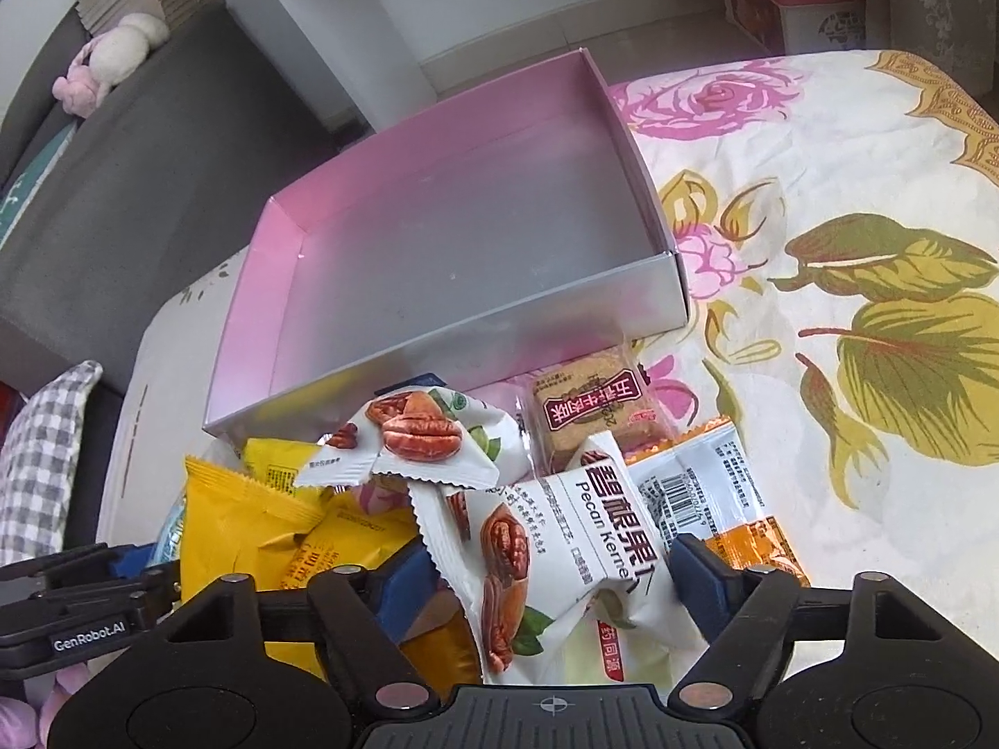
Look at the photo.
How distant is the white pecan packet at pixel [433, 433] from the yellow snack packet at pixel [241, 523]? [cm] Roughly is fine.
Best guess: 10 centimeters.
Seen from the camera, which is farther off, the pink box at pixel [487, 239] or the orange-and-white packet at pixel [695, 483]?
The pink box is farther.
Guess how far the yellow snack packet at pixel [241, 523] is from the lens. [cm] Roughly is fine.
The depth is 18 centimeters.
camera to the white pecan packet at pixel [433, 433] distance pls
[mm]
163 millimeters or so.
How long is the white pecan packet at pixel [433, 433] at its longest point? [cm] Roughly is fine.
7 centimeters, roughly.
